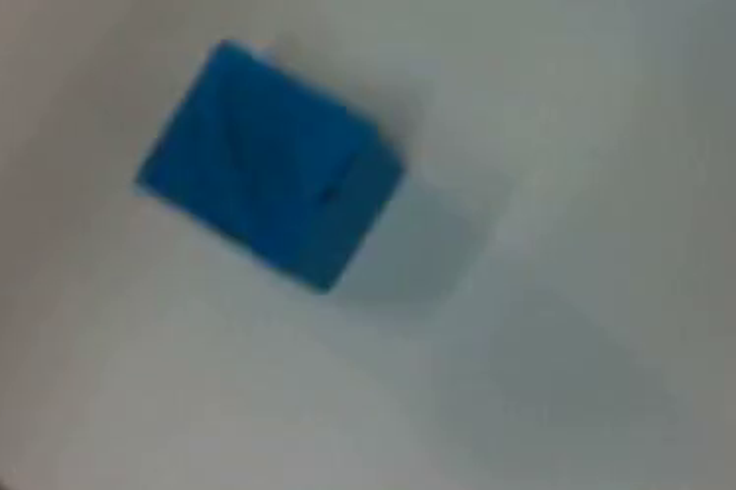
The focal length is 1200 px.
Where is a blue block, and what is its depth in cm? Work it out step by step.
Position in the image: (258, 154)
Edges: (179, 108), (371, 223)
Size in the image = sqrt((371 - 179)^2 + (223 - 108)^2) = 224 px
Physical size ≈ 6.5 cm
Depth = focal length * physical size / size in the image = 1200 * 6.5 / 224 = 34.8 cm
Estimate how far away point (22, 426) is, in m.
0.365
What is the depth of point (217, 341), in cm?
36.0
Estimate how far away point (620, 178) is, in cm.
34.9
